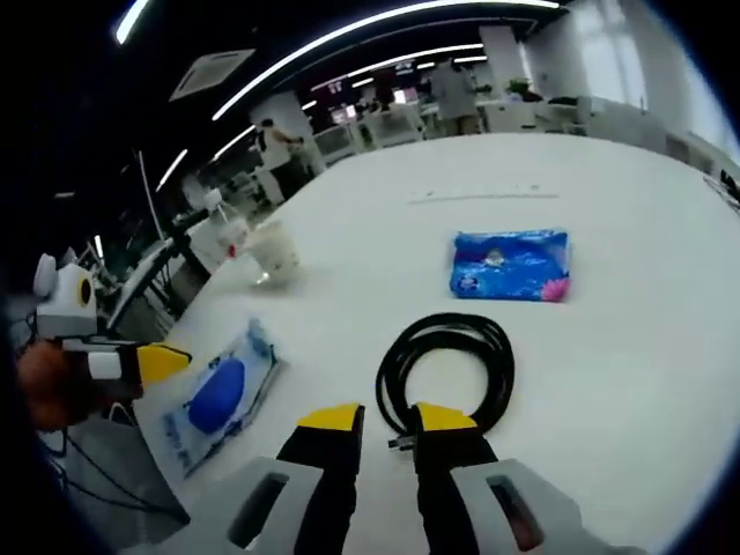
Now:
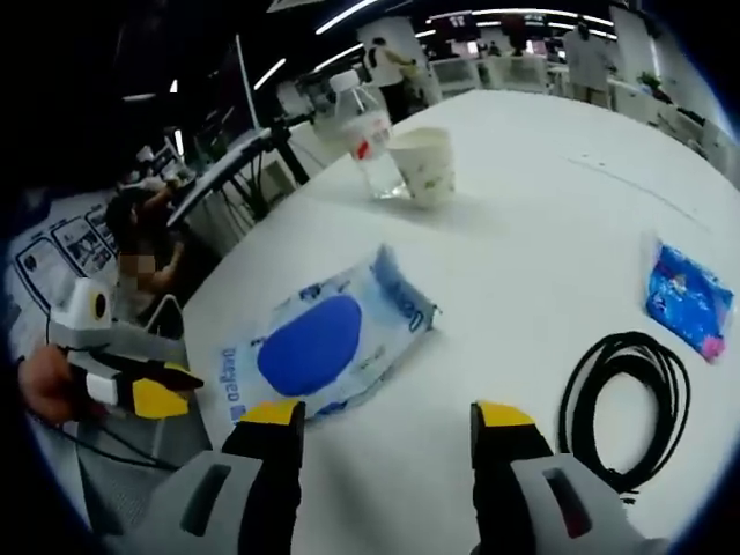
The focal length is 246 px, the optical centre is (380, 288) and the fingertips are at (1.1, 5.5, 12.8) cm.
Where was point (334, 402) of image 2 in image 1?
[233, 424]
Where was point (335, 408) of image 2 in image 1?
[235, 428]
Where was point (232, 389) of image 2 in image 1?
[176, 440]
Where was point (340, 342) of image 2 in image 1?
[234, 389]
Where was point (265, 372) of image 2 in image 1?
[194, 423]
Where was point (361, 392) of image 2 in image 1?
[246, 413]
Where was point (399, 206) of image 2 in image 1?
[264, 287]
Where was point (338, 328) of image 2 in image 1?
[231, 380]
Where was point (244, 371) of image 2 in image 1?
[181, 426]
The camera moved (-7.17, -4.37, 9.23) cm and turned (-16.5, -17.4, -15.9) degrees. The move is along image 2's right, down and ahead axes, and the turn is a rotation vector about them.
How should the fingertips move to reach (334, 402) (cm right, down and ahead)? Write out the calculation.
In image 1: (233, 424)
Lens distortion: too large to triangulate
Depth by eye ≈ 15.5 cm
Right of the camera ≈ -3.2 cm
Down from the camera ≈ 7.9 cm
Offset = (right, down, depth) − fingertips = (-3.2, 7.9, 15.5) − (1.1, 5.5, 12.8) = (-4.3, 2.4, 2.7) cm
Would closing now pinch that exact spot? no
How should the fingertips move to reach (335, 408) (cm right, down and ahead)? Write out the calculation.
In image 1: (235, 428)
Lens distortion: too large to triangulate
Depth by eye ≈ 15.9 cm
Right of the camera ≈ -3.2 cm
Down from the camera ≈ 8.6 cm
Offset = (right, down, depth) − fingertips = (-3.2, 8.6, 15.9) − (1.1, 5.5, 12.8) = (-4.3, 3.1, 3.1) cm
Would closing now pinch that exact spot? no
